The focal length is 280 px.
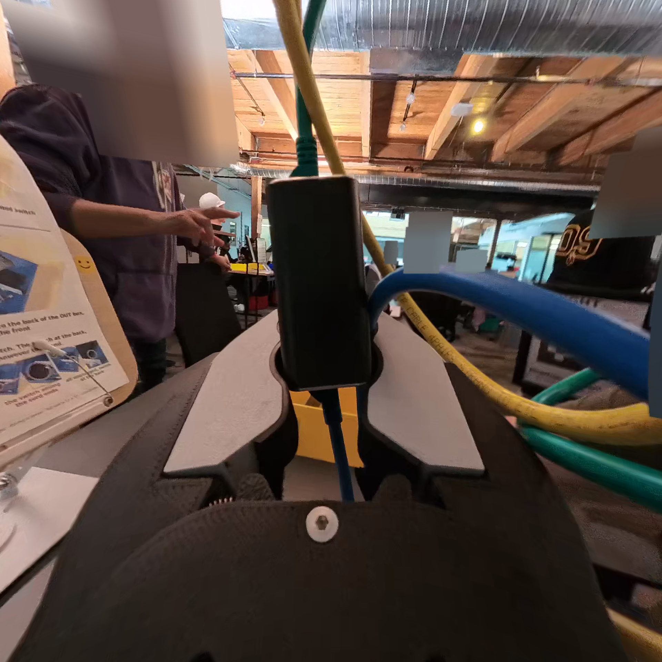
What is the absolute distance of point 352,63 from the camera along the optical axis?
3088 mm

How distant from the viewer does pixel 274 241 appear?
8.3 cm

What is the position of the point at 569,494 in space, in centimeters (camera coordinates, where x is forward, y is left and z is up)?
(54.3, -46.7, -32.0)

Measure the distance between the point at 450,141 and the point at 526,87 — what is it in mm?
1496

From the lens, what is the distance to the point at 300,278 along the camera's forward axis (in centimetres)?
8.3

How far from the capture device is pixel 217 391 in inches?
3.25

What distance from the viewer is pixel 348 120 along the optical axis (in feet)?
15.22

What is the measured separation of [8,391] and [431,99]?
5.21 meters

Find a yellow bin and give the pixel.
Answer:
(322, 430)

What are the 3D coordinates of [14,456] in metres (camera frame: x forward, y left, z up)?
(0.245, 0.280, -0.111)

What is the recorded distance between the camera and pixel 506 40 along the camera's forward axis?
1.91 m

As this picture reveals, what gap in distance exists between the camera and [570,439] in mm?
71

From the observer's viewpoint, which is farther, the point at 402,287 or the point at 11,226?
the point at 11,226

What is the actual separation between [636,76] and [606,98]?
103.6 centimetres

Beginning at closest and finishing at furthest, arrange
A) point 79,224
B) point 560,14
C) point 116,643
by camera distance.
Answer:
point 116,643 → point 79,224 → point 560,14

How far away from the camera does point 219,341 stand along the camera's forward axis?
1172 millimetres

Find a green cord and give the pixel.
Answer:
[306, 150]

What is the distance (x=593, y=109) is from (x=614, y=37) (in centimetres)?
255.7

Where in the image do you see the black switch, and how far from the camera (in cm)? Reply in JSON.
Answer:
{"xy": [320, 283], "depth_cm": 8.3}

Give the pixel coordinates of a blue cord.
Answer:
(338, 448)

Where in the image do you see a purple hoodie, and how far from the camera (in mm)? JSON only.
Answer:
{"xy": [143, 276], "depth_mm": 718}

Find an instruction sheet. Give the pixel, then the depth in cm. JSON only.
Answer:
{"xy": [53, 340], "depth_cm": 30.7}
